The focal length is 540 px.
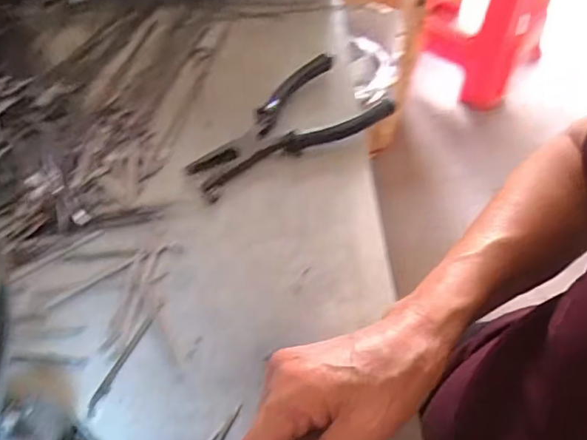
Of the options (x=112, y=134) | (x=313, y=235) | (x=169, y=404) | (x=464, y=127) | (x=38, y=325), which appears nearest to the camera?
(x=169, y=404)

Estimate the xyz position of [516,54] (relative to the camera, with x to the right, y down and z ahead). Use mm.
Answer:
(675, -495, 1695)

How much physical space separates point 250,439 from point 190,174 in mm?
241

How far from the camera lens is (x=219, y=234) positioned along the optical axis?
40.4cm

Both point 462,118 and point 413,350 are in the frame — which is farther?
point 462,118

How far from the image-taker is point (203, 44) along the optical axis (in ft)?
1.806

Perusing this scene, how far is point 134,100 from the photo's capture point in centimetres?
49.6

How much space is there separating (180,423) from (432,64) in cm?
164.2

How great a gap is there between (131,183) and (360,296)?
0.200 meters

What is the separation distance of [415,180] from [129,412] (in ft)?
3.987

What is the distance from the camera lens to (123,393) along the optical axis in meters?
0.332

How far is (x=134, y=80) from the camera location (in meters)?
0.509

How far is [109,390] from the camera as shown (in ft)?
1.093

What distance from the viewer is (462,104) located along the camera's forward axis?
172.2cm

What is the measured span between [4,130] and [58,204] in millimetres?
85

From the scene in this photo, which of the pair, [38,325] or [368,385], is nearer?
[368,385]

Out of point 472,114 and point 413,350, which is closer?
point 413,350

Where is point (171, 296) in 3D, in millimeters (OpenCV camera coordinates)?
(-85, 54, 375)

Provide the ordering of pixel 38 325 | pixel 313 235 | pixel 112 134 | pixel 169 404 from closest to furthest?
pixel 169 404
pixel 38 325
pixel 313 235
pixel 112 134

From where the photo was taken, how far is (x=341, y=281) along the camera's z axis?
385 mm

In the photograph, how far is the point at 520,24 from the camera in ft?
5.302

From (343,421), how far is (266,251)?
170mm

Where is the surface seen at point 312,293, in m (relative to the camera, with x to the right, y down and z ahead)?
(0.013, 0.052, 0.377)
